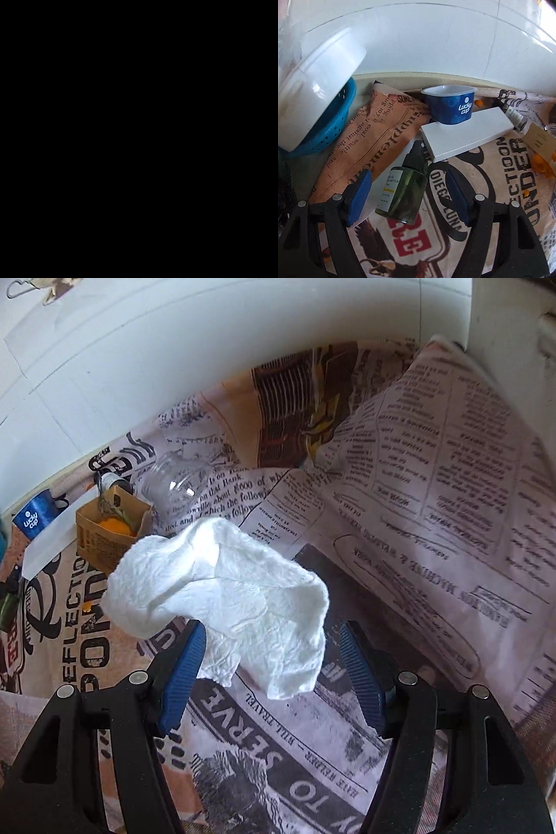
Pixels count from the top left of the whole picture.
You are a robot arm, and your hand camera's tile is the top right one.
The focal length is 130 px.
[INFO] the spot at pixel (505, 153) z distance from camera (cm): 17.5
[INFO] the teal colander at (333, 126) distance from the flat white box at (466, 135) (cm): 17.0
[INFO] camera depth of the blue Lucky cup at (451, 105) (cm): 15.3
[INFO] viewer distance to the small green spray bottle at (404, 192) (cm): 11.0
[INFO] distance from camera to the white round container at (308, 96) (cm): 7.2
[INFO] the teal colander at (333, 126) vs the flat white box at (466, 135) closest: teal colander
